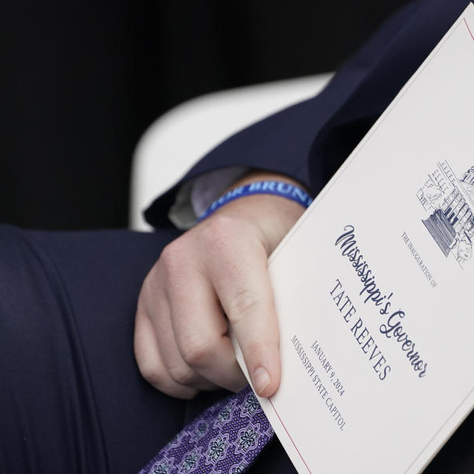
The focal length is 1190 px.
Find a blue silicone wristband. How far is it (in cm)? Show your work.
Location: (260, 189)
Edges: (201, 215), (308, 193)
Span in pixels = sqrt((308 - 201)^2 + (215 - 193)^2) = 109 px
True span: about 6.0 cm
Depth = focal length * true span / span in pixels = 1190 * 6.0 / 109 = 65.5 cm
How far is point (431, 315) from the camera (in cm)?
47.3
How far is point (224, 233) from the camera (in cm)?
57.0
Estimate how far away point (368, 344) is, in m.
0.487
